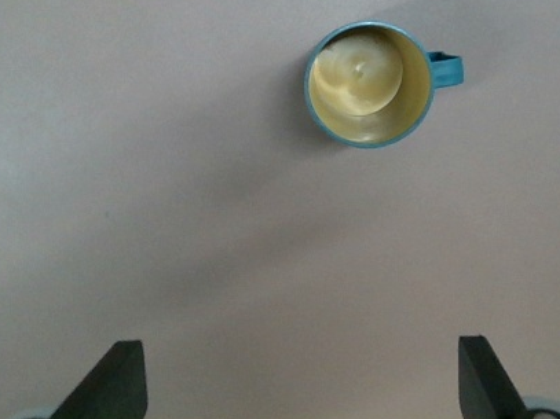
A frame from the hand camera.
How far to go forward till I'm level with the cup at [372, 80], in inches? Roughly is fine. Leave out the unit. 11
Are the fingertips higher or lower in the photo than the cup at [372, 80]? lower
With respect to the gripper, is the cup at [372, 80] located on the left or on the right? right
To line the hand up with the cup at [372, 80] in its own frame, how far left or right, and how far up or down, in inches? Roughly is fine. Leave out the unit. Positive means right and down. [2, -3]
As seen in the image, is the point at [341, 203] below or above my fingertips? above
